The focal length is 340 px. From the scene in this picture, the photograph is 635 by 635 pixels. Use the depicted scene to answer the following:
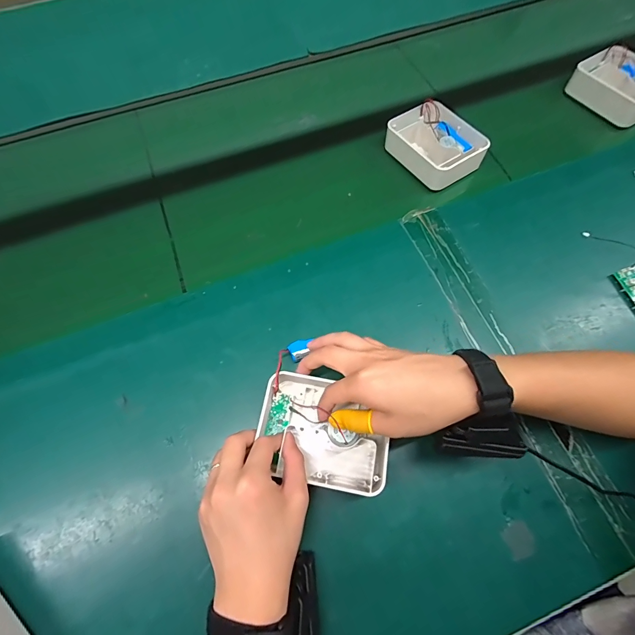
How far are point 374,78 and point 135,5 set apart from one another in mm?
597

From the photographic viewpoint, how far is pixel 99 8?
733 millimetres

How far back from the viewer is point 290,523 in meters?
0.27

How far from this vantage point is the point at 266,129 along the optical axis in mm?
572

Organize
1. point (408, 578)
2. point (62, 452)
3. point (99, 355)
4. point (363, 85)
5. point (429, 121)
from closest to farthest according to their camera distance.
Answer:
point (408, 578) → point (62, 452) → point (99, 355) → point (429, 121) → point (363, 85)

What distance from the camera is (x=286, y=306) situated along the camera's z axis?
0.42 meters

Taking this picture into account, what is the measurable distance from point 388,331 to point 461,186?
25.2 centimetres

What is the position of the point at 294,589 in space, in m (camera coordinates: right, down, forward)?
(-0.019, 0.224, 0.277)

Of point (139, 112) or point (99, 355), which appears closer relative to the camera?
point (99, 355)

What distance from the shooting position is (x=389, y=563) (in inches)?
12.77

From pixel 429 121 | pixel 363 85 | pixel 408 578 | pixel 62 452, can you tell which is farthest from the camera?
pixel 363 85

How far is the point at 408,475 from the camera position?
33.5 centimetres

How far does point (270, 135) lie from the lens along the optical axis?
567mm

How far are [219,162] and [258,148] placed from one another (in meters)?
0.07

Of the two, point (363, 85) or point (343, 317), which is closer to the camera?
point (343, 317)

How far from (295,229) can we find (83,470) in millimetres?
380

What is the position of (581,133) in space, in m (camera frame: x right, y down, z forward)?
(0.444, -0.308, 0.565)

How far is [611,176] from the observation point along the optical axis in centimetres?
47.4

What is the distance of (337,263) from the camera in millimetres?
441

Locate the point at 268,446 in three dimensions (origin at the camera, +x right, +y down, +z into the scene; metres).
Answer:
(-0.044, 0.116, 0.304)

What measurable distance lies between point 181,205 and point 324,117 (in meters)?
0.28

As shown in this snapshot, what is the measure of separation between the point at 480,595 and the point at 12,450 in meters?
0.50

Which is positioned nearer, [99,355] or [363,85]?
[99,355]
